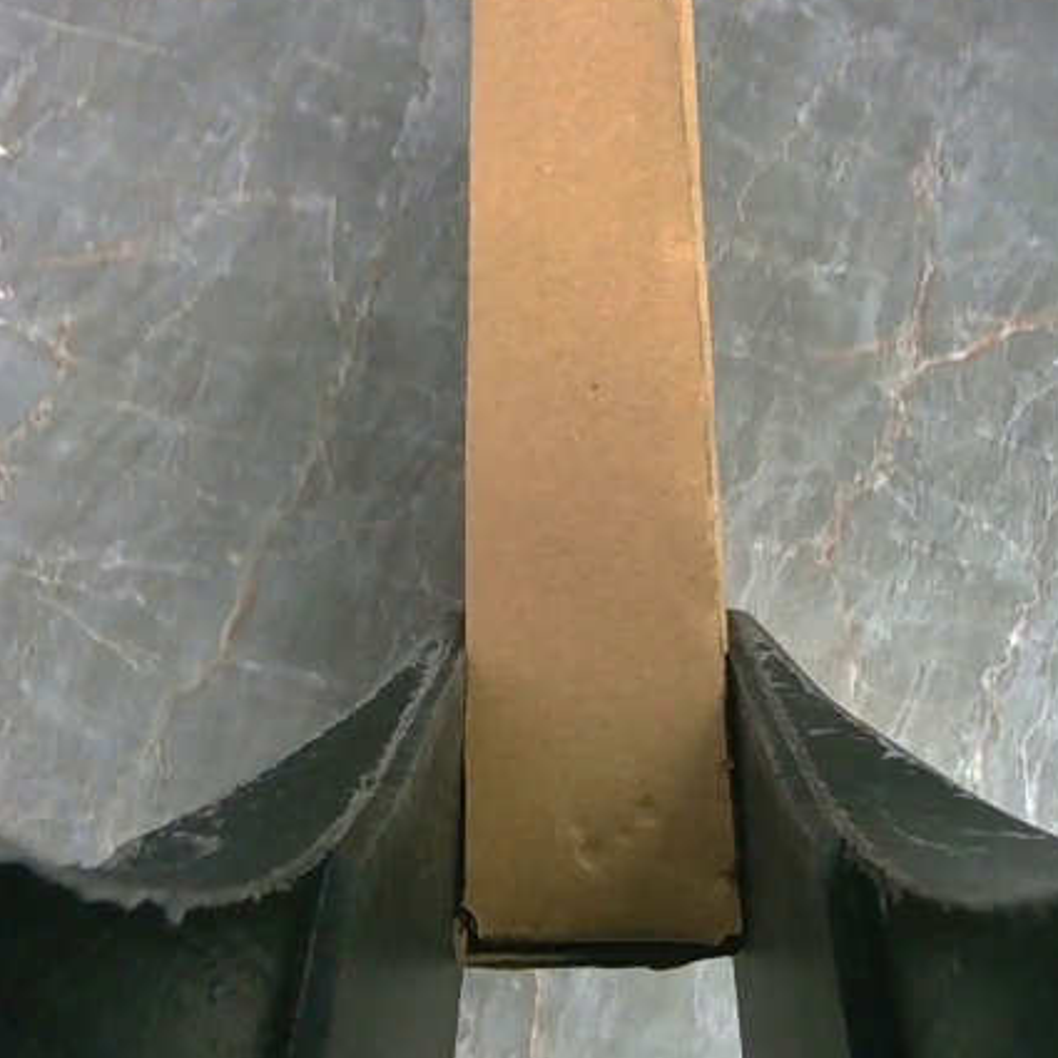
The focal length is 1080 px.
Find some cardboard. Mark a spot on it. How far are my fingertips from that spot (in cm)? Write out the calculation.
Where the fingertips would meet: at (598, 638), depth ≈ 14.9 cm
Cardboard: at (598, 800), depth ≈ 12.5 cm
Forward = object depth - fingertip depth = 12.5 - 14.9 = -2.4 cm
Right of the fingertips ≈ 0.0 cm
Down from the fingertips ≈ 1.6 cm
Total distance = √(forward² + right² + down²) = √((-2.4)² + 0.0² + 1.6²) = 2.9 cm
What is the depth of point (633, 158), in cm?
14.8
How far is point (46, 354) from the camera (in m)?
0.263
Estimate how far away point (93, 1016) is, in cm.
4.3
